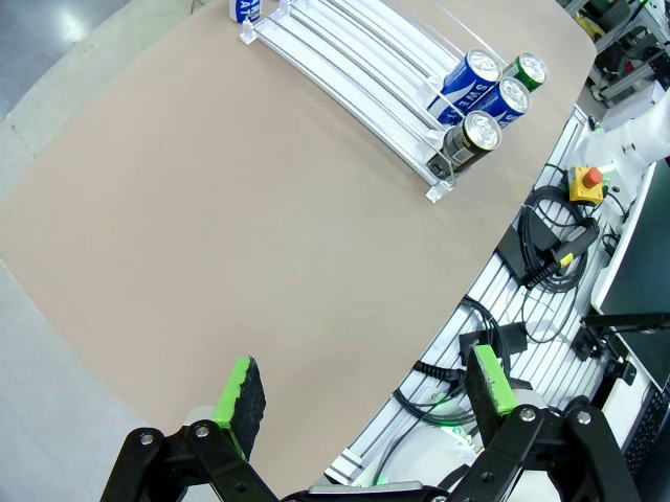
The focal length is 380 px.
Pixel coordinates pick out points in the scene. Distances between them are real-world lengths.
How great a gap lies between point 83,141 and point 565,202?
36.69 inches

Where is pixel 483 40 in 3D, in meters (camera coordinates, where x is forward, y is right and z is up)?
(0.589, 0.275, 0.400)

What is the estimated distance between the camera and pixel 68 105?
48.12 inches

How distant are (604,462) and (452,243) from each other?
46.7cm

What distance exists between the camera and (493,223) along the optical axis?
0.539 meters

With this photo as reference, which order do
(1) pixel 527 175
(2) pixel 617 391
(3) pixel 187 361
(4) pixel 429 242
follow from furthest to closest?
1. (2) pixel 617 391
2. (1) pixel 527 175
3. (4) pixel 429 242
4. (3) pixel 187 361

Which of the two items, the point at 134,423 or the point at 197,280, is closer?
the point at 197,280

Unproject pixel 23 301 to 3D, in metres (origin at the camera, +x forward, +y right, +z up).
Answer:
(1.091, -1.187, -0.176)

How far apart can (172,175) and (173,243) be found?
89mm

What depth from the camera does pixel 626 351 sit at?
2.320 feet

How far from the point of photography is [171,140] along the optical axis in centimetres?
45.6

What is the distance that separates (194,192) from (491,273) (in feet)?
1.796

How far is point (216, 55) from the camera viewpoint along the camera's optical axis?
0.481 meters

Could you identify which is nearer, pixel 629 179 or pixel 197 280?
pixel 197 280

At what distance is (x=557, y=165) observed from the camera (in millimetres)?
767

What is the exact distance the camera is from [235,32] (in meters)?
0.491

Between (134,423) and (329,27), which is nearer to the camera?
(329,27)

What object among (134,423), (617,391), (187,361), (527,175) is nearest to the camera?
(187,361)

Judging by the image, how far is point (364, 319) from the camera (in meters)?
0.481

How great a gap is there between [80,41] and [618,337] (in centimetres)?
225.8

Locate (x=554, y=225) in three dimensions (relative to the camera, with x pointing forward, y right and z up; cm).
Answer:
(74.0, 48.3, 6.7)

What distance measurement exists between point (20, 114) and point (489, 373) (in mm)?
1899

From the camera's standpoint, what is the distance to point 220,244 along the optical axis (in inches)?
17.92
